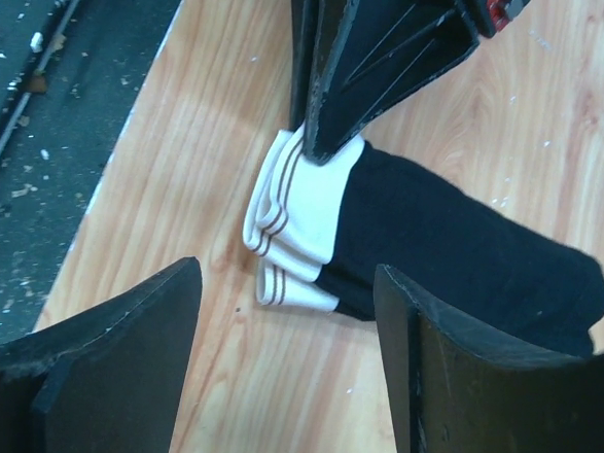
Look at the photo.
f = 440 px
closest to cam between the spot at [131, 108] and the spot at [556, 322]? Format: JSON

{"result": "spot at [131, 108]"}

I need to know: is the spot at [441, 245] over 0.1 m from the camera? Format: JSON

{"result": true}

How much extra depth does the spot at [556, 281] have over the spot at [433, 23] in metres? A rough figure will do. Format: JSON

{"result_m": 0.09}

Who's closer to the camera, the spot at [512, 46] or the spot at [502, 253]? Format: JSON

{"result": "spot at [502, 253]"}

